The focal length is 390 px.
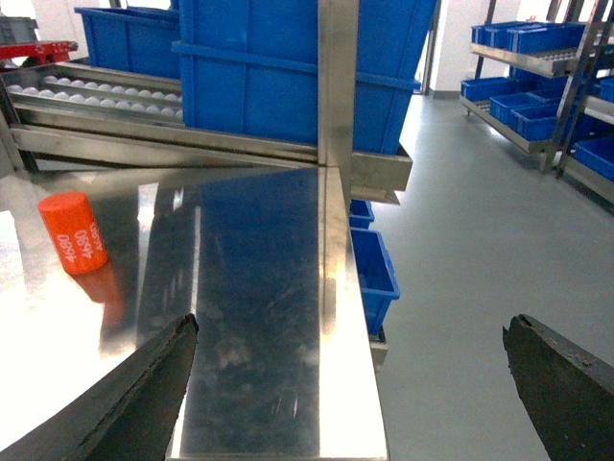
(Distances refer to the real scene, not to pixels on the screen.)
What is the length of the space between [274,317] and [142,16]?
3.867ft

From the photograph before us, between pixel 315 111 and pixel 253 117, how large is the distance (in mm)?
127

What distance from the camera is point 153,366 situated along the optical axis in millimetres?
81

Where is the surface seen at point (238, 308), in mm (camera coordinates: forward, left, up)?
(388, 76, -70)

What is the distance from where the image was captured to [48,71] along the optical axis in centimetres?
106.5

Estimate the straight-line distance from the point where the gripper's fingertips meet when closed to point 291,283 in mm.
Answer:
325

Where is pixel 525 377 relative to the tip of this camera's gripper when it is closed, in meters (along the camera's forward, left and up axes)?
(-0.011, -0.041, -0.010)

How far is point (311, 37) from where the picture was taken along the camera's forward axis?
70.5 cm

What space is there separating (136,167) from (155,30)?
23.81 inches

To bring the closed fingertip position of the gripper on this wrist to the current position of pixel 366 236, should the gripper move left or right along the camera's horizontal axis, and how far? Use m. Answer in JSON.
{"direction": "right", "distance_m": 0.173}

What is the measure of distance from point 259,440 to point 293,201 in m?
0.400

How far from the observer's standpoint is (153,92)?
3.674 feet

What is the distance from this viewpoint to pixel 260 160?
755 mm

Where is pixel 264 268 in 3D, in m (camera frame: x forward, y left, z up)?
(0.450, 0.057, -0.034)

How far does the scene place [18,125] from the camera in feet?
2.375

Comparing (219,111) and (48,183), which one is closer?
(48,183)

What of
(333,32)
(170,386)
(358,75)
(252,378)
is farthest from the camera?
(358,75)

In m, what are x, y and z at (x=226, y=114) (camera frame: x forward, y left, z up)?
(0.788, 0.178, 0.256)

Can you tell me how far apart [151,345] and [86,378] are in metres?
0.285

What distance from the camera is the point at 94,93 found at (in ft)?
3.392

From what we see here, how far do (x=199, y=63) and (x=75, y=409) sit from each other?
785 mm

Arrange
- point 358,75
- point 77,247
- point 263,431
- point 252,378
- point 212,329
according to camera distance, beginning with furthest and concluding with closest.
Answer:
point 358,75 → point 77,247 → point 212,329 → point 252,378 → point 263,431

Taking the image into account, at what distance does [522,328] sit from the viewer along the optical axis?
0.299 feet

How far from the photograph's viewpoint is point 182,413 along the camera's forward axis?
11.24 inches

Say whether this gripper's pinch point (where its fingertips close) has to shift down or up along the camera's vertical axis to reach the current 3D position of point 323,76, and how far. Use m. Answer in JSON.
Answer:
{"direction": "up", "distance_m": 0.302}

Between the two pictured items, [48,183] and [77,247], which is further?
[48,183]

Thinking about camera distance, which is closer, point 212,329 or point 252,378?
point 252,378
